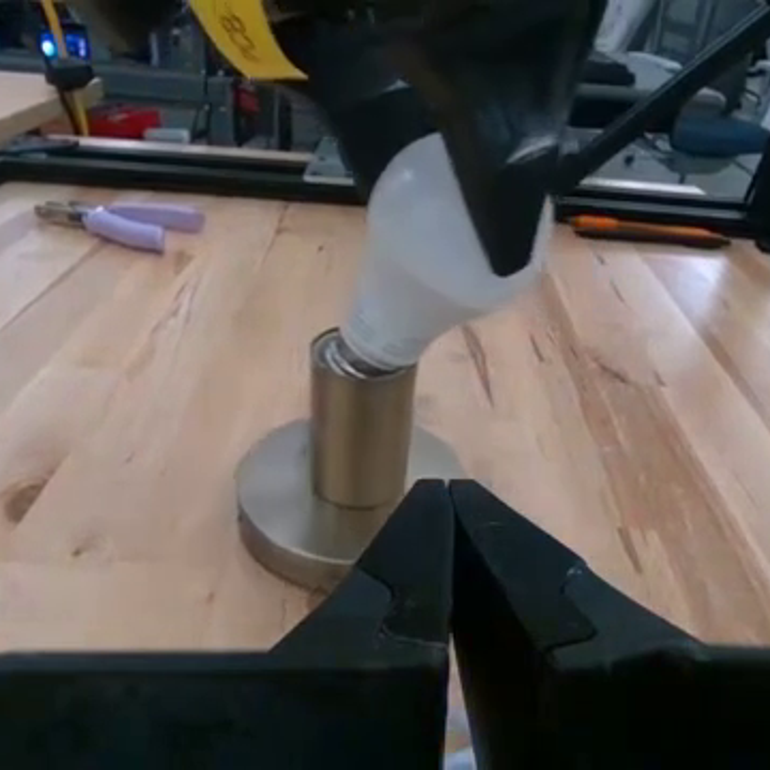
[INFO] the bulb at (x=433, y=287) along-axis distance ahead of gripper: 109 millimeters
